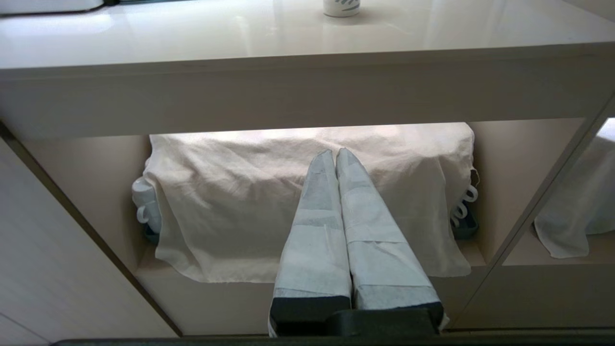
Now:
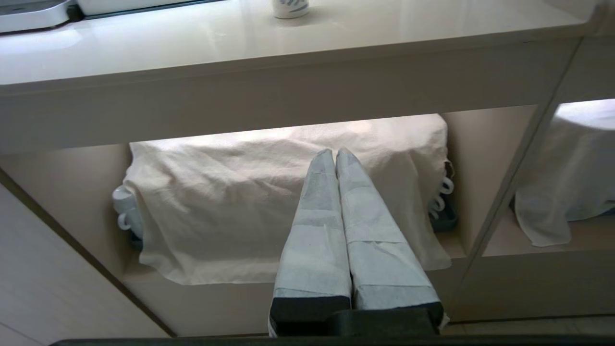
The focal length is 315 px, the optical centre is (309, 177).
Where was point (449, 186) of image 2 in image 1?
[474, 194]
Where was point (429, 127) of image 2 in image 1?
[457, 134]
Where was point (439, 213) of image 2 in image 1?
[460, 220]
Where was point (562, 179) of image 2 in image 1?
[585, 192]
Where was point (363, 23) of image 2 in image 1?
[421, 26]
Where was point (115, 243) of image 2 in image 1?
[130, 236]
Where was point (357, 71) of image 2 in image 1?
[417, 74]
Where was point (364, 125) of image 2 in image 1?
[392, 129]
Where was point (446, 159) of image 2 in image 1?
[472, 167]
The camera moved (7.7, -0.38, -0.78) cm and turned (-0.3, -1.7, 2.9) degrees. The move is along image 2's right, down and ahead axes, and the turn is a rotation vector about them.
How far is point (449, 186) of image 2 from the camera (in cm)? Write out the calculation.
Match in image 1: (474, 194)
Lens distortion: small
Without the rotation = (474, 194) rotated by (0.3, 1.7, -2.9) degrees = (487, 184)
Parallax in x = 487 - 449 = 38 px
Pixels from centre = 487 - 309 = 178 px
Depth = (focal length * move right - pixels from centre * move ahead) / parallax = (315 * 7.7 - 178 * (-0.78)) / 38 = (2425.5 - (-138.84)) / 38 = 2564.34 / 38 = 67.5 cm
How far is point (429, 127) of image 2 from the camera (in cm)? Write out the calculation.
Match in image 1: (457, 134)
Lens distortion: small
Without the rotation = (457, 134) rotated by (0.3, 1.7, -2.9) degrees = (466, 124)
Parallax in x = 466 - 429 = 37 px
Pixels from centre = 466 - 309 = 157 px
Depth = (focal length * move right - pixels from centre * move ahead) / parallax = (315 * 7.7 - 157 * (-0.78)) / 37 = (2425.5 - (-122.46)) / 37 = 2547.96 / 37 = 68.9 cm
